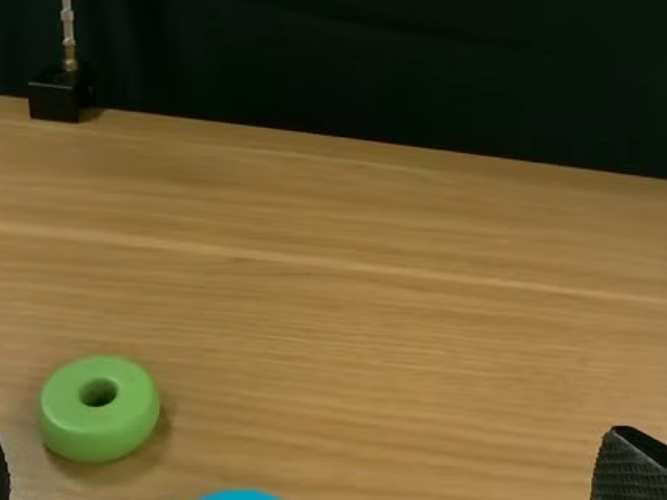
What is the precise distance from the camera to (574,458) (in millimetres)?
310

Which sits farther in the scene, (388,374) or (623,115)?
(623,115)

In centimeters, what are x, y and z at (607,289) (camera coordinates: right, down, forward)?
(19.6, 2.8, 44.9)

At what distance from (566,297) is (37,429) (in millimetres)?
341

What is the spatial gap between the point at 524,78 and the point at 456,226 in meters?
0.277

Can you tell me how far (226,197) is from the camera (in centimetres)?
47.7

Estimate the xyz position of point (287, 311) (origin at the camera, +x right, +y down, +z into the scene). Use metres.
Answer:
(-0.028, 0.037, 0.371)

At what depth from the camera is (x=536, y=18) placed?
650mm

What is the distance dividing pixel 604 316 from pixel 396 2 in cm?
39.4

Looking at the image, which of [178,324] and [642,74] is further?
[642,74]

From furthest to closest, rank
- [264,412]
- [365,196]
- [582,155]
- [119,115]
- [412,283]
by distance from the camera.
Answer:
[582,155] > [119,115] > [365,196] > [412,283] > [264,412]

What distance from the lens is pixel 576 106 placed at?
0.699 m

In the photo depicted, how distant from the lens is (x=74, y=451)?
0.252 m

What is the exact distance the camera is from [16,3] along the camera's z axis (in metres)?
0.624

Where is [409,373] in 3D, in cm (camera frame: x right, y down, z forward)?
(4.1, 6.8, 34.1)

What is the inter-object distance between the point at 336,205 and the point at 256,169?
84 millimetres

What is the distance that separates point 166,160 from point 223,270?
16.6 cm

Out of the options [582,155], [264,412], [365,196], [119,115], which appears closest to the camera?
[264,412]

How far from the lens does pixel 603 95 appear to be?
69.3 cm

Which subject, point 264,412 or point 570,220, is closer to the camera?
point 264,412

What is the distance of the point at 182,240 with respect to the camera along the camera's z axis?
41.7cm

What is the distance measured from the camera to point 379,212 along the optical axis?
0.495 m

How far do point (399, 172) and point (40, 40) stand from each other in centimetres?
41.9
